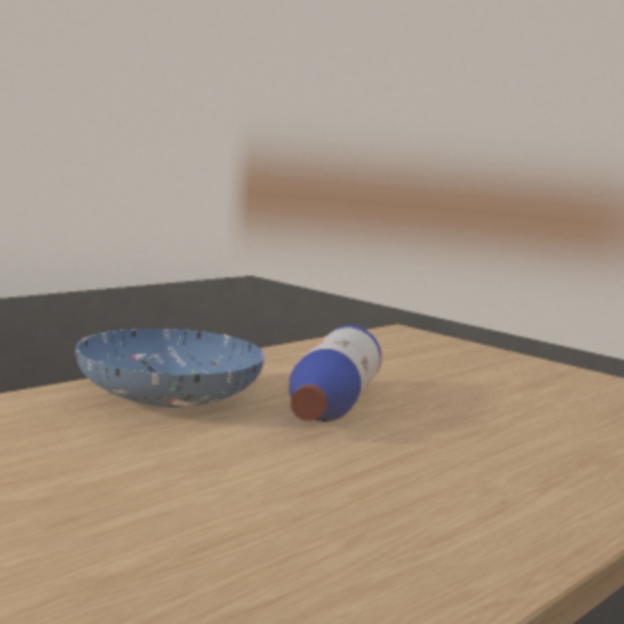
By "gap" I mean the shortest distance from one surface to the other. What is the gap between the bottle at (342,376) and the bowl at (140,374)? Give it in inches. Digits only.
1.2
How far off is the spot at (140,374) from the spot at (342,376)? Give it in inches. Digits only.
7.0
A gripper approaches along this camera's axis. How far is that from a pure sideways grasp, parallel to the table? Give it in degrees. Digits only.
11
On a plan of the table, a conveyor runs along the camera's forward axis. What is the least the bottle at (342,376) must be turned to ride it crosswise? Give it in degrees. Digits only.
76
